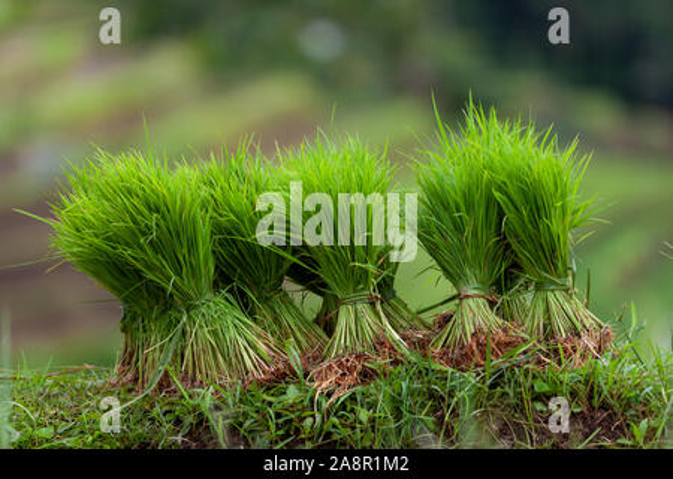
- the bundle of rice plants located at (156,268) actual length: 29.0 centimetres
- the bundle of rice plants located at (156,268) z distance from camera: 119.8 centimetres
